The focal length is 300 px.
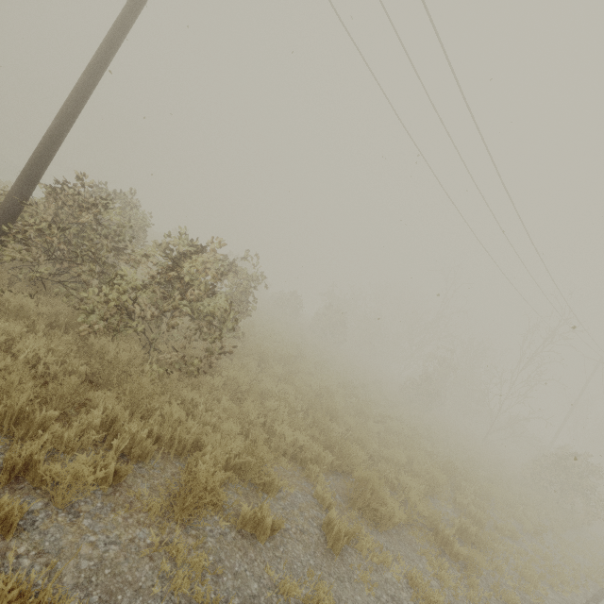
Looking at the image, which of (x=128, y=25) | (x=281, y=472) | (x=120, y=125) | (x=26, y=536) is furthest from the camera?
(x=120, y=125)

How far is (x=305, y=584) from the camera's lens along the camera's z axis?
347 centimetres

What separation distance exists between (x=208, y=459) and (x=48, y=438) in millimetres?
1786

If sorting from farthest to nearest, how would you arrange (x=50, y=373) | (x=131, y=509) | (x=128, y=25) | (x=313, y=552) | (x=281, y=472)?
(x=128, y=25)
(x=281, y=472)
(x=50, y=373)
(x=313, y=552)
(x=131, y=509)

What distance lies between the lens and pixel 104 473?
321 centimetres

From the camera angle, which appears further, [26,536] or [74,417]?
[74,417]

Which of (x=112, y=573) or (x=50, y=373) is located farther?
(x=50, y=373)

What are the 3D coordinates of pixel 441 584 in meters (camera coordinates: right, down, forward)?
(2.21, 4.49, 4.80)

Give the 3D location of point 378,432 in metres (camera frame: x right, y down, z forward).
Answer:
(2.83, 4.80, 11.09)

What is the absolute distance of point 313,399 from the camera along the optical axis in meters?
8.88

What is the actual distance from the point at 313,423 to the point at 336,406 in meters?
1.91

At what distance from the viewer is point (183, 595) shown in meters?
2.70

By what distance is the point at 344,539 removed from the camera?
163 inches

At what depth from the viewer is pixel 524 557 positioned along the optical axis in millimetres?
7723

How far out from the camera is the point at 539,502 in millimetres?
13508

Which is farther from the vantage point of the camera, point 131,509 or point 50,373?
point 50,373

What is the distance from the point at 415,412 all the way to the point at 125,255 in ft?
56.9

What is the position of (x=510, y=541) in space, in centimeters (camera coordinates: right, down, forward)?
(565, 650, 820)

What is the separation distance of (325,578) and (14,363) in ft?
15.7

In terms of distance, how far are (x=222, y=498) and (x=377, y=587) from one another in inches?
98.7

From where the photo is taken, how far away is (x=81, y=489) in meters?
2.84

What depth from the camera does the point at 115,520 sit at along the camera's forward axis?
2.97m
